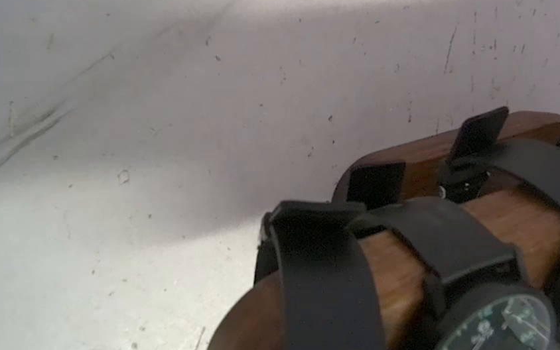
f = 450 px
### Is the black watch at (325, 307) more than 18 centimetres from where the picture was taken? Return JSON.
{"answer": false}

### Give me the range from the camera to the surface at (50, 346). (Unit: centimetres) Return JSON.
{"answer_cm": 16.4}

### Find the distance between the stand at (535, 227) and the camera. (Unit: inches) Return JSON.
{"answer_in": 4.1}

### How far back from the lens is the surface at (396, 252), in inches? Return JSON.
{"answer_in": 3.6}

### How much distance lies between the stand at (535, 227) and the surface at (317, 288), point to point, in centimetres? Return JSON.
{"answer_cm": 6.1}

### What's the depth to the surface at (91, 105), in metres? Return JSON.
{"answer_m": 0.154}

